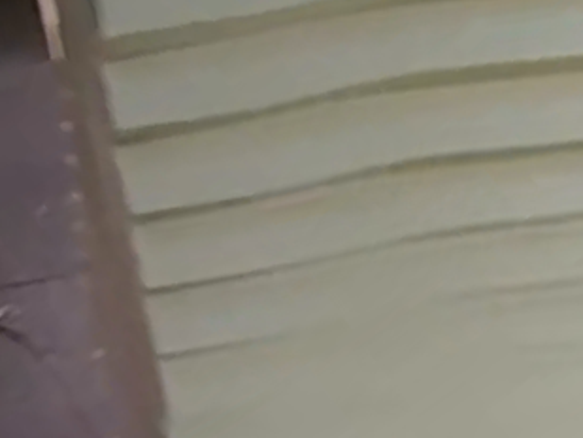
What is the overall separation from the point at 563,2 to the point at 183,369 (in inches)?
7.78

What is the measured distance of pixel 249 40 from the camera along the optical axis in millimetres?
399

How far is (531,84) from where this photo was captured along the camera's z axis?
442mm

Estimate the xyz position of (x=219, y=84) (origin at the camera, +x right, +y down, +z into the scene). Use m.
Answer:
(-0.025, -0.046, 0.403)

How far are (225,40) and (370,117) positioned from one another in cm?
6.5

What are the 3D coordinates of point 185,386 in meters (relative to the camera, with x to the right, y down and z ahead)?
(-0.042, 0.067, 0.459)

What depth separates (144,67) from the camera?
388 mm

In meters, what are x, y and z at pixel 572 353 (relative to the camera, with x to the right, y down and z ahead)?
(0.120, 0.058, 0.500)

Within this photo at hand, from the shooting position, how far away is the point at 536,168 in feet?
1.503

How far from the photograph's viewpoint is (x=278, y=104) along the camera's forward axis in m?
0.416

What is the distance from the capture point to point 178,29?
386 millimetres

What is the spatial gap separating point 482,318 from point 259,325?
94 mm

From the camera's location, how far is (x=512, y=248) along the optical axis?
1.544 feet

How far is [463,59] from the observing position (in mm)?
429

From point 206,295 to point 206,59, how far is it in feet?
0.318

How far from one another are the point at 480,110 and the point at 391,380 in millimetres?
118

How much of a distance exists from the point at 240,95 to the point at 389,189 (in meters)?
0.074

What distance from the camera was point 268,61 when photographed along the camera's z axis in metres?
0.405
